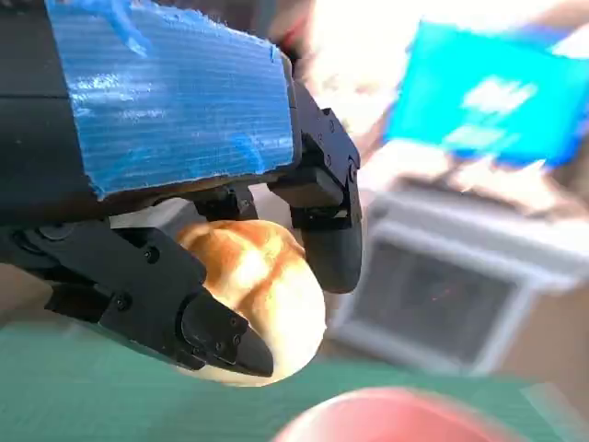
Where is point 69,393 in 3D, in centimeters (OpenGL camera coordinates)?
(-18.5, -14.1, -29.5)

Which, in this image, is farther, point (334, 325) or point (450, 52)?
point (334, 325)

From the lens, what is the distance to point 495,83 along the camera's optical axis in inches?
39.61

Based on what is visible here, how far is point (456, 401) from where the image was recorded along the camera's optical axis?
390mm

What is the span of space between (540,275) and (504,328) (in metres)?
0.425

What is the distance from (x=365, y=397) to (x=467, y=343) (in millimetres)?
1253

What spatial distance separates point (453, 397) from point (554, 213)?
997 mm

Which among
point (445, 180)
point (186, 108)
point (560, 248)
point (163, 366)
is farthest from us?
point (445, 180)

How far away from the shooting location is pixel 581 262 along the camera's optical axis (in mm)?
844

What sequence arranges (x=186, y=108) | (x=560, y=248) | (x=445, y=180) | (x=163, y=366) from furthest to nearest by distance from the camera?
(x=445, y=180) > (x=560, y=248) > (x=163, y=366) > (x=186, y=108)

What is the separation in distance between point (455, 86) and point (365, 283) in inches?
29.51

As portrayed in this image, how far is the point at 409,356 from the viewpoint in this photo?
1.408 m

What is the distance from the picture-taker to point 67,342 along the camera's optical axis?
344mm

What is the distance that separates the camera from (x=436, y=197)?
1.028 metres

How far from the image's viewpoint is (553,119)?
1.040 metres

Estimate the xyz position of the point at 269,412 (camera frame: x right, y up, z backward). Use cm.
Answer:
(-2.2, -17.1, -32.4)

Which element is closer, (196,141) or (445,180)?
(196,141)

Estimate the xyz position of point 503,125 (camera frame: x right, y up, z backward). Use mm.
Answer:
(616, 286, -1048)

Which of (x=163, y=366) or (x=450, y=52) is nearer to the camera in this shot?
(x=163, y=366)

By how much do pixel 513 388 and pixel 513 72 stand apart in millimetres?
909

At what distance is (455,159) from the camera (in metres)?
1.106

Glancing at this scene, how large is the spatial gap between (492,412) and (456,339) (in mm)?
1032

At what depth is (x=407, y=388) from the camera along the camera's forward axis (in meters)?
0.392
